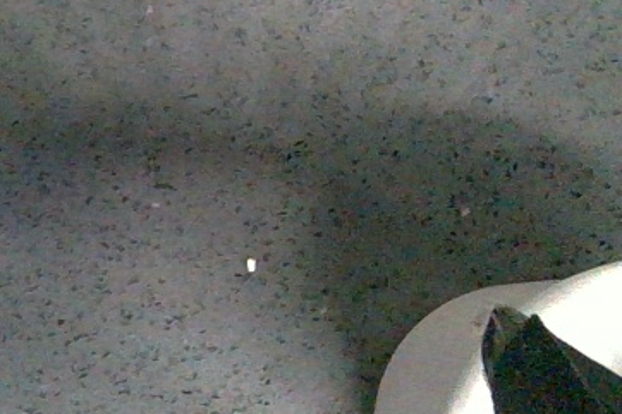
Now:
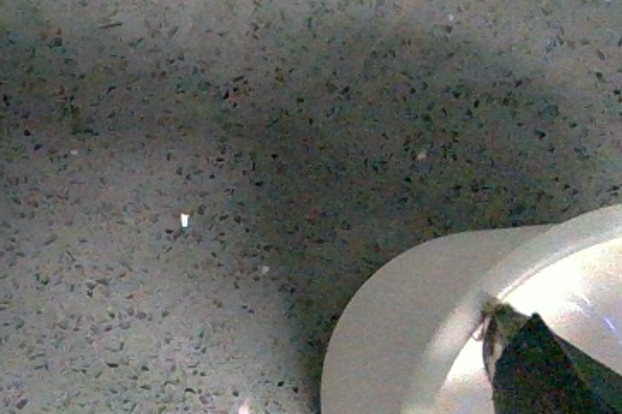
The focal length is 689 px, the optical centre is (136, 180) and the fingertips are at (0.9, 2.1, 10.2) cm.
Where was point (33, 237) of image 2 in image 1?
[119, 278]
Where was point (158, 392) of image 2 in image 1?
out of view
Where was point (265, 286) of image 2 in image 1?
[323, 325]
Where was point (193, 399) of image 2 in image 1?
out of view
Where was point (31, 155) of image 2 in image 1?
[119, 206]
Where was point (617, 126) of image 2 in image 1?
out of view
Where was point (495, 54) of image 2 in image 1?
[532, 122]
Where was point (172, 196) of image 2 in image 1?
[241, 244]
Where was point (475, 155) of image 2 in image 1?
[514, 212]
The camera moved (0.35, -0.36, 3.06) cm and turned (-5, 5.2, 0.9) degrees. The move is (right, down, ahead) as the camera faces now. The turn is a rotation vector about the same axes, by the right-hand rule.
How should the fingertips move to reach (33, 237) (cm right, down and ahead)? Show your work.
Match in image 1: (119, 278)
Lens distortion: small
With the camera's turn undone = (119, 278) rotated by (5, -5.2, -0.9) degrees = (58, 218)
Parallax in x = 58 - 33 = 25 px
Pixels from centre = 58 - 136 = -78 px
Depth = (focal length · move right - pixels from centre · move ahead) / parallax = (689 · 0.35 - (-78) · 3.06) / 25 = (241.15 - (-238.68)) / 25 = 479.83 / 25 = 19.2 cm
Right of the camera = (x - centre x) · depth / focal length = (33 - 136) · 19.2 / 689 = -2.9 cm
Down from the camera = (y - centre y) · depth / focal length = (237 - 180) · 19.2 / 689 = 1.6 cm
Offset = (right, down, depth) - fingertips = (-2.9, 1.6, 19.2) - (0.9, 2.1, 10.2) = (-3.8, -0.5, 9.0) cm
Between the fingers? no
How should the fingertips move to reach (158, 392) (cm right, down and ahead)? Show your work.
Match in image 1: out of view, so can't triangulate
Depth by eye ≈ 18.9 cm
Right of the camera = (x - centre x) · depth / focal length = (158 - 136) · 18.9 / 689 = 0.6 cm
Down from the camera = (y - centre y) · depth / focal length = (392 - 180) · 18.9 / 689 = 5.8 cm
Offset = (right, down, depth) - fingertips = (0.6, 5.8, 18.9) - (0.9, 2.1, 10.2) = (-0.3, 3.7, 8.7) cm
Between the fingers? no
